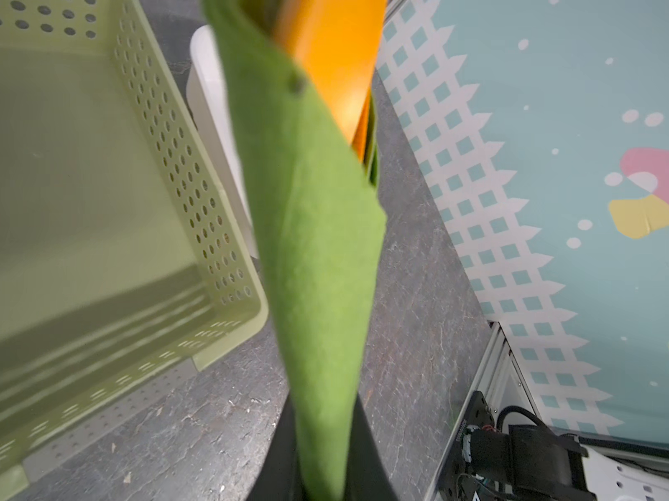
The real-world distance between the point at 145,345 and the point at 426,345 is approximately 16.5 inches.
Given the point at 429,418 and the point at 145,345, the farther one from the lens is the point at 429,418.
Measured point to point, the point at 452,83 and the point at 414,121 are 4.1 inches apart.
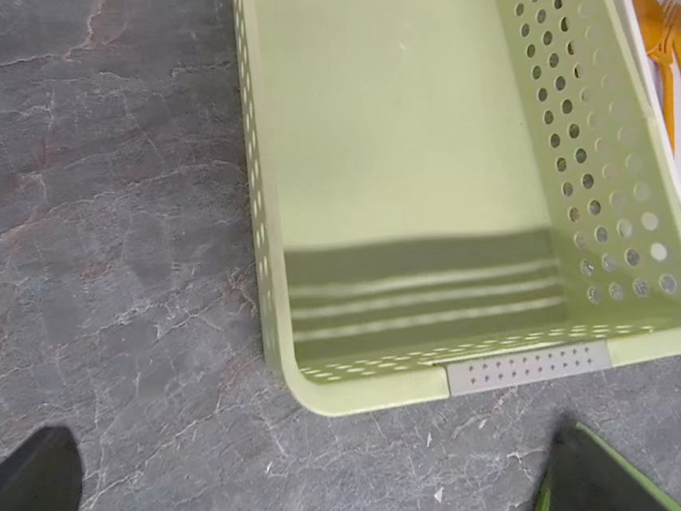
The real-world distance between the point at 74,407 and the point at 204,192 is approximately 4.5 inches.
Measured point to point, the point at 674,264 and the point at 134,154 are 11.1 inches apart.
